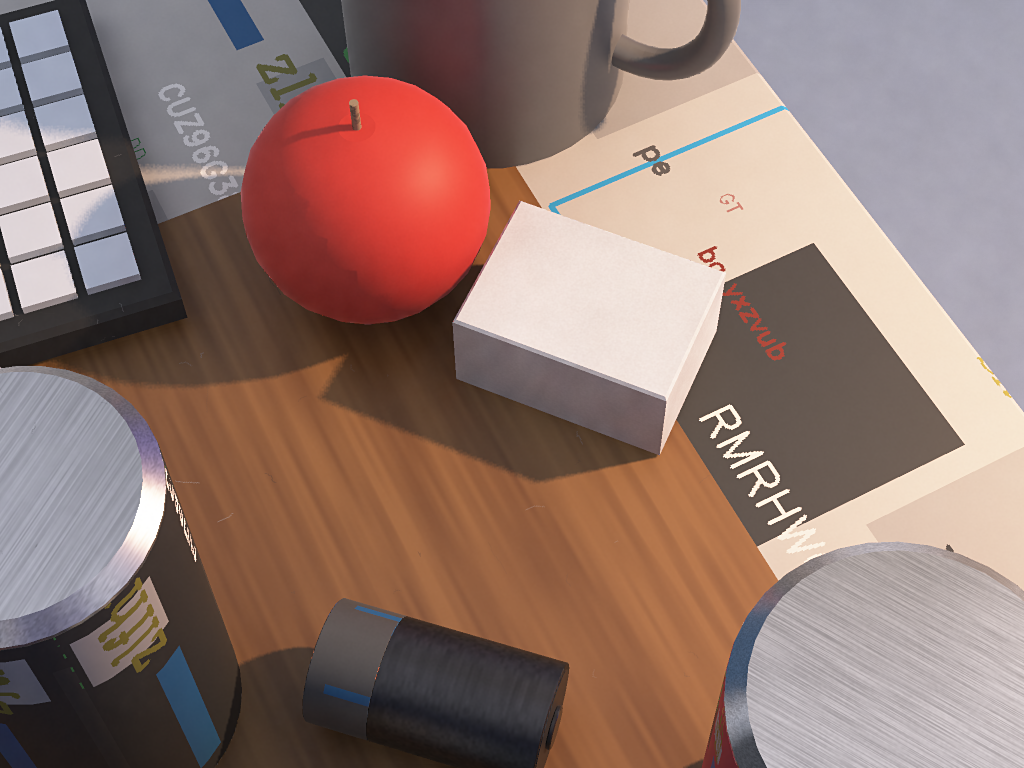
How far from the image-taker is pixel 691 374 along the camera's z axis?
1.665 ft

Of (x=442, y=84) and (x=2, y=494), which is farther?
(x=442, y=84)

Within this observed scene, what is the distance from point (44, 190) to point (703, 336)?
204 millimetres

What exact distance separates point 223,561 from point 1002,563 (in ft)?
0.705

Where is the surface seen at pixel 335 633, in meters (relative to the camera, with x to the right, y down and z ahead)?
(-0.044, 0.062, 0.442)

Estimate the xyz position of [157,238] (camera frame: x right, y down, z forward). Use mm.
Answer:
(-106, -44, 530)

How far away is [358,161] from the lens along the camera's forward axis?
18.86 inches

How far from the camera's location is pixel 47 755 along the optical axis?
402 millimetres

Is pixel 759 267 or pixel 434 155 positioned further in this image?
pixel 759 267

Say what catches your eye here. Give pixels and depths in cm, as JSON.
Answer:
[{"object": "box", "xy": [588, 326], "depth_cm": 49.0}]

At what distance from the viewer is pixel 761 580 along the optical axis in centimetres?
48.5

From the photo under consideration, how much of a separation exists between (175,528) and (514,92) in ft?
0.677

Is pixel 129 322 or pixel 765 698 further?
pixel 129 322

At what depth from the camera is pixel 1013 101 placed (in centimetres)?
171.2

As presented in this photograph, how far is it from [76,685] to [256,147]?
18.2cm

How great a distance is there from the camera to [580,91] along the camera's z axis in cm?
54.4

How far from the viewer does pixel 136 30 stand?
1.941 feet

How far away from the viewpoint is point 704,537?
1.613 ft
